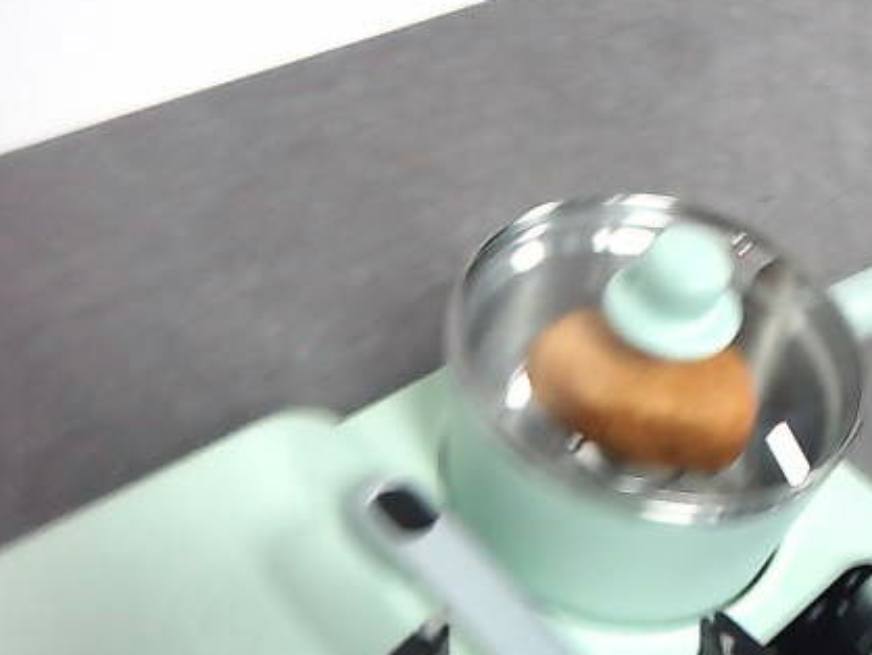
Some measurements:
Horizontally speaking, is the mint-green knob at (672,305) right of the tool tip? Answer yes or no.
Answer: Yes.
By how much should the gripper move forward to bring its tips level with the mint-green knob at (672,305)?
Answer: 0.213 m.
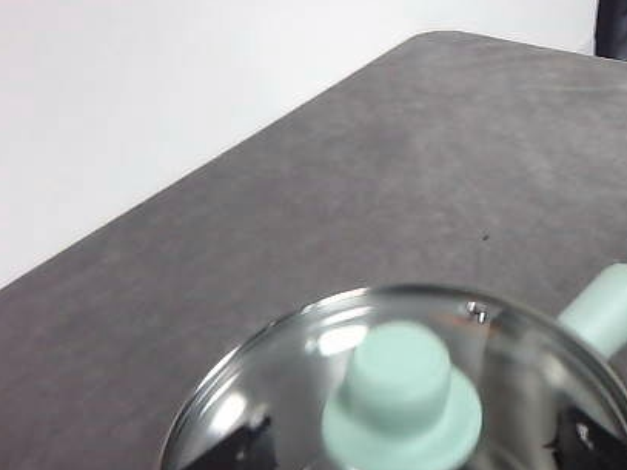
By how much should the gripper move forward to bring its tips level with the mint-green knob at (401,419)?
Answer: 0.068 m.
